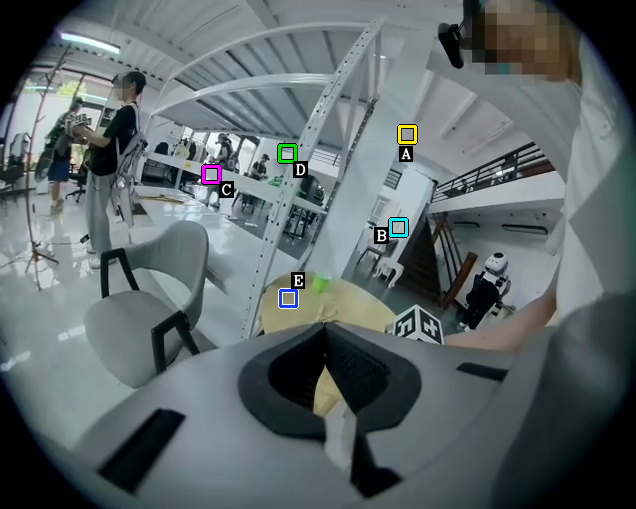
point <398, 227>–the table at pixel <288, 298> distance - 10.5 ft
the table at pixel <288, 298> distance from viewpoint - 1.6 ft
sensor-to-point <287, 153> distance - 19.5 ft
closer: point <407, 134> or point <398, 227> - Point <398, 227>
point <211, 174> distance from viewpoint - 1.5 ft
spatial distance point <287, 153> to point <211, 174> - 22.7 ft
